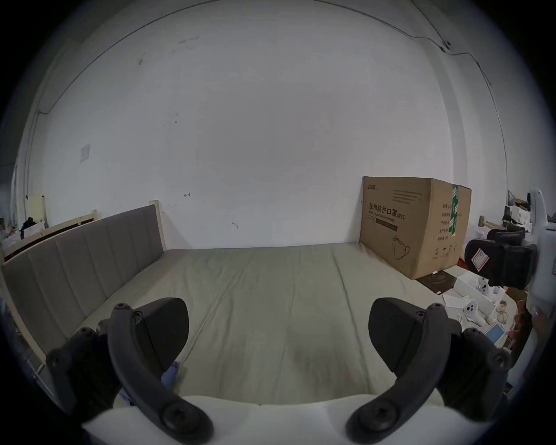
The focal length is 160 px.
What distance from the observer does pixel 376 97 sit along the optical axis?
901 mm

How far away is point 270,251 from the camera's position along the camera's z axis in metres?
1.032

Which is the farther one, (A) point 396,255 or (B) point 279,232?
(B) point 279,232

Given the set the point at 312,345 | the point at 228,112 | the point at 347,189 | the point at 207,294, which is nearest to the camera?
the point at 312,345

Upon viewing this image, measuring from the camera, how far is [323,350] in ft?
1.149

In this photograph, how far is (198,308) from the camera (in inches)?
20.23

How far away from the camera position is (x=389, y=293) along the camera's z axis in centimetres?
54.6

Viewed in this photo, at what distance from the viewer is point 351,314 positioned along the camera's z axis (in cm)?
47.6

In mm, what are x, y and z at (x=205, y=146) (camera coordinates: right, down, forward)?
(-480, -511, 946)

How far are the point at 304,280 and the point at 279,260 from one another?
0.232m

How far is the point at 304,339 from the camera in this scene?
397 mm

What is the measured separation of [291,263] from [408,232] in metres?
0.647

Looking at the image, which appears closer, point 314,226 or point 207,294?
point 207,294

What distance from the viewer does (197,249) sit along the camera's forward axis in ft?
3.537

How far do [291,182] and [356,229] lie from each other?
612 millimetres

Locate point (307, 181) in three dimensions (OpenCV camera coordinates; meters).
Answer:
(0.190, -0.275, 1.056)

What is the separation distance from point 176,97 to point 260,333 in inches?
58.78

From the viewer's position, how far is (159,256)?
945mm

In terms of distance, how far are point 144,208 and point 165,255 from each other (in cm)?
35.3

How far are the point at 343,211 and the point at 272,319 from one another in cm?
90.0

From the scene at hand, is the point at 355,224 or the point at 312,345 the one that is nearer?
the point at 312,345

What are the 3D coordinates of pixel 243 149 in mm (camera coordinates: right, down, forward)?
(-224, -477, 974)

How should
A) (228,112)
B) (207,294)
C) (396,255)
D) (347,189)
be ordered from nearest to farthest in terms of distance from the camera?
(207,294), (396,255), (228,112), (347,189)
